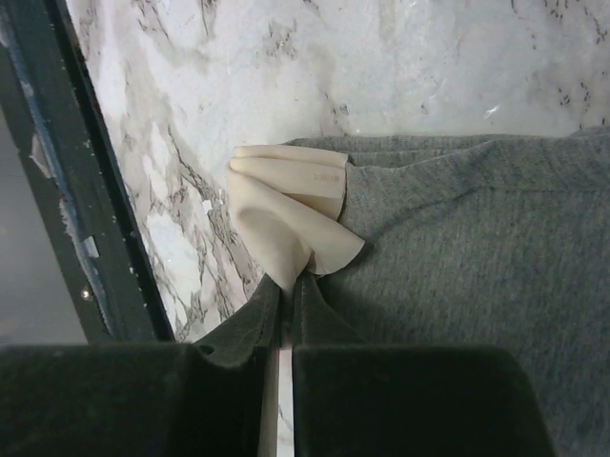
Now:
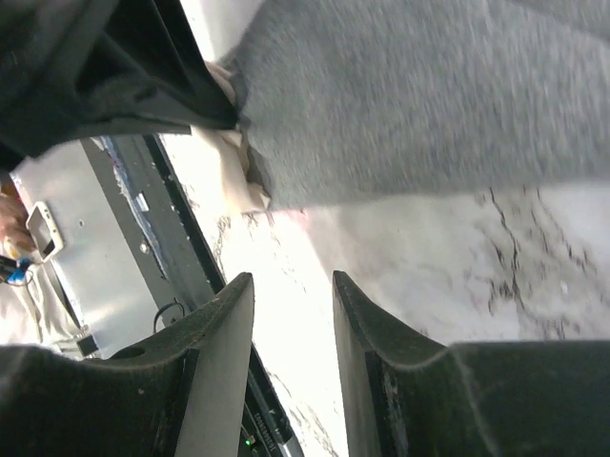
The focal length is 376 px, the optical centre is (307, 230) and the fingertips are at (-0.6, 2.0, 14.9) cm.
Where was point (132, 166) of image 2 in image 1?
[85, 206]
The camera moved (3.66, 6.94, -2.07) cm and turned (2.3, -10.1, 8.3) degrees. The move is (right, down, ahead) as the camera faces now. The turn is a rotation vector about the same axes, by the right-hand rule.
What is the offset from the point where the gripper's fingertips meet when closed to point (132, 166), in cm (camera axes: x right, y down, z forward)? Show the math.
Same point in image 1: (85, 206)
Lens distortion: small
With the camera's turn undone = (85, 206) rotated by (-2.3, 10.1, -8.3) degrees = (167, 248)
Disparity in y = 248 - 166 = 82 px
Pixels from centre = 248 - 230 = 18 px
Depth = (focal length * move down - pixels from centre * move ahead) / disparity = (376 * 6.94 - 18 * (-2.07)) / 82 = (2609.44 - (-37.26)) / 82 = 2646.7 / 82 = 32.3 cm
Right of the camera ~ -15.2 cm
Down from the camera ~ -5.6 cm
Offset = (right, down, depth) - fingertips = (-15.2, -5.6, 32.3) - (-0.6, 2.0, 14.9) = (-14.6, -7.6, 17.4) cm
Between the fingers? no
